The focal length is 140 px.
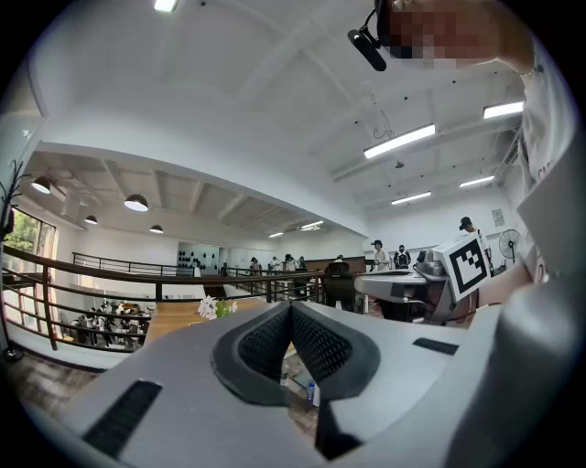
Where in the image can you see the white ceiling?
(229, 82)

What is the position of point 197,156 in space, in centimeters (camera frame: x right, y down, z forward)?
(-109.8, -91.9, 131.7)

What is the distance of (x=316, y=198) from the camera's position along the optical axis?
2.85 meters

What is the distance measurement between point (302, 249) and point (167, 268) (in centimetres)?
620.4

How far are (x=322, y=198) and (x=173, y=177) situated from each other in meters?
4.50

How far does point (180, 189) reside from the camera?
13.182 feet

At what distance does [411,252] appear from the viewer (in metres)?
4.02

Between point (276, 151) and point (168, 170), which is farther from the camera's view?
point (276, 151)

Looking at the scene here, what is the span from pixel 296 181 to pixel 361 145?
176.7 cm

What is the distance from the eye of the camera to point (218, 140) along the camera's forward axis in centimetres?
153.2

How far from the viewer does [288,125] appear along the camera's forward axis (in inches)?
89.23

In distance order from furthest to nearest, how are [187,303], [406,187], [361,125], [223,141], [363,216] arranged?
[363,216] → [406,187] → [361,125] → [223,141] → [187,303]

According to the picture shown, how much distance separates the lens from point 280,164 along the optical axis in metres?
2.29

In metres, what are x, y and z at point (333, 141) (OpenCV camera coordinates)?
(0.917, -2.013, 2.570)

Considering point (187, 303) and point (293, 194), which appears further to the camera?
point (293, 194)

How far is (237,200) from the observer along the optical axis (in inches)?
193.38

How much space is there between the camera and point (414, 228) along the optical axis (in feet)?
13.34

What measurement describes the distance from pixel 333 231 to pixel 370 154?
4.32 metres
